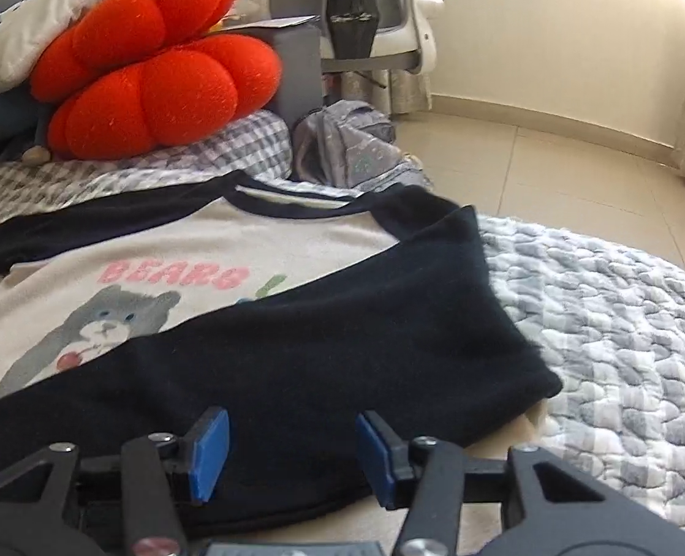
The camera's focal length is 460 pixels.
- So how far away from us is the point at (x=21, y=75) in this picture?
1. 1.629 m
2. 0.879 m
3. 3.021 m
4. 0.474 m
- 4
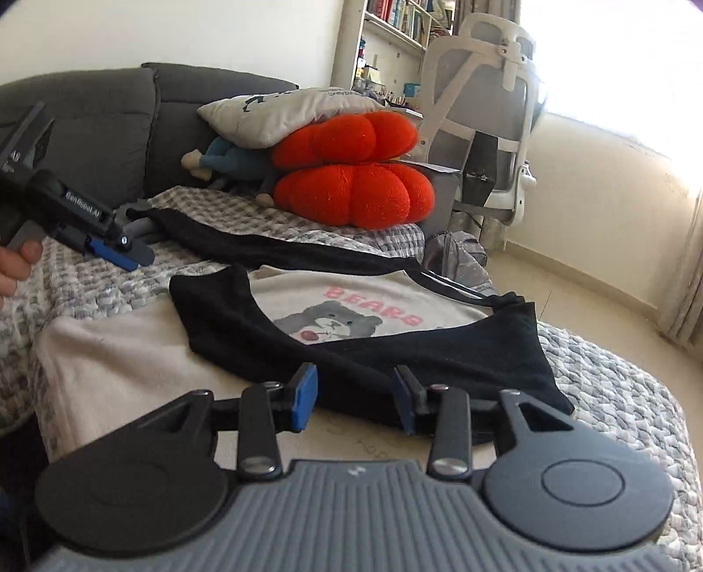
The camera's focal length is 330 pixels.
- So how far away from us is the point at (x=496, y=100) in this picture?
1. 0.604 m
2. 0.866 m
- 2
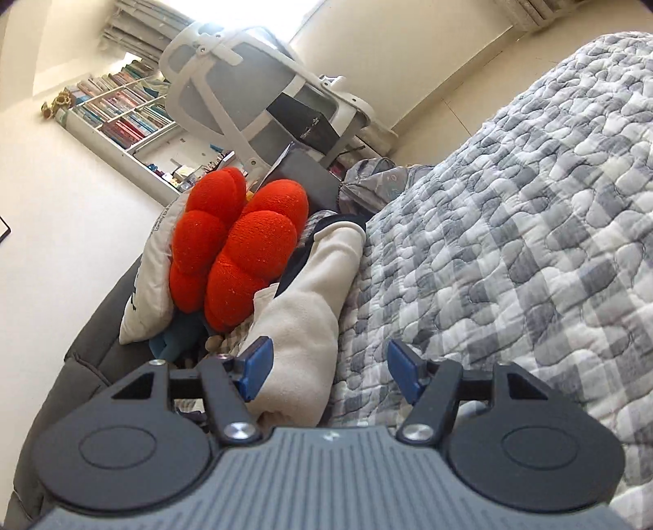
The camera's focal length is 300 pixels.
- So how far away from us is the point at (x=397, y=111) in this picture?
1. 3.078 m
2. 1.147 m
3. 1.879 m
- 3
